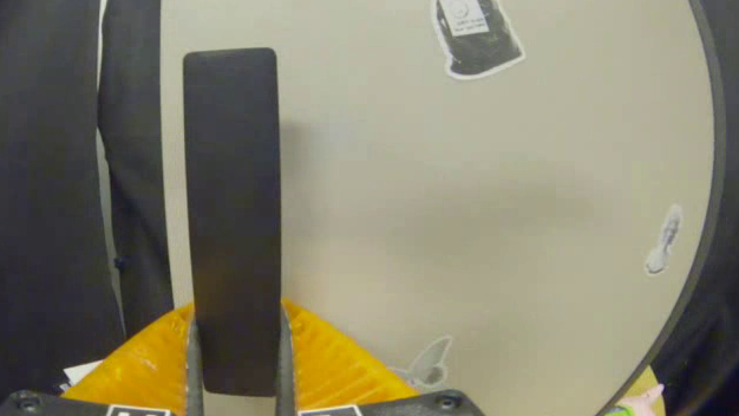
Camera distance of point (468, 154)? Tell me briefly.

164 mm, roughly.

When you look at this photo, can you tell me which of the two, point (236, 351) or the cabinet door at (459, 200), is positioned farther away from the camera that took it? Tell me briefly.

My answer is the cabinet door at (459, 200).

Of point (19, 210) and point (412, 24), which sits deeper in the scene? Tell me briefly.

My answer is point (19, 210).

Looking at this photo, is point (326, 365) or point (144, 34) farther from where the picture was taken? Tell me briefly.

Point (144, 34), by depth.

Kindly provide the distance between the cabinet door at (459, 200) and point (20, 232). Tell me briefly.

Somewhere around 562 mm.

Estimate the true distance between point (468, 154) and point (326, 365). Tell me briefly.

Roughly 113 mm.

does point (20, 232) sit further than 200 mm away from the lens

yes

I'm wondering how far point (144, 34) is from point (412, 24). Tell me briefly.

It's about 450 mm.

